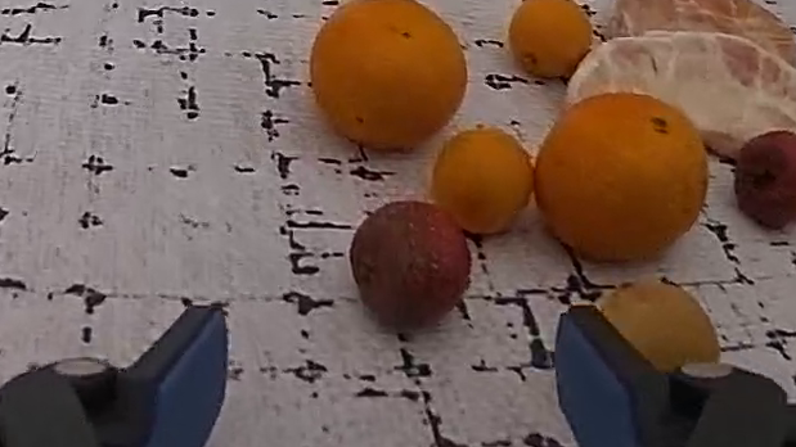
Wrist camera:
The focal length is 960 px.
Q1. gripper aperture needed for the small orange near [624, 161]? A rough figure will do. Answer in a sentence.
A1. It's about 4 cm across.

Q2. What's the camera's distance to the small dark red fruit near [774, 166]? A rough figure will do. Answer in a sentence.
A2. I'd say 24 cm.

Q3. What's the z-distance of the small orange near [624, 161] from the camera? A rough figure will do. Tell me briefly.
A3. Estimated at 21 cm.

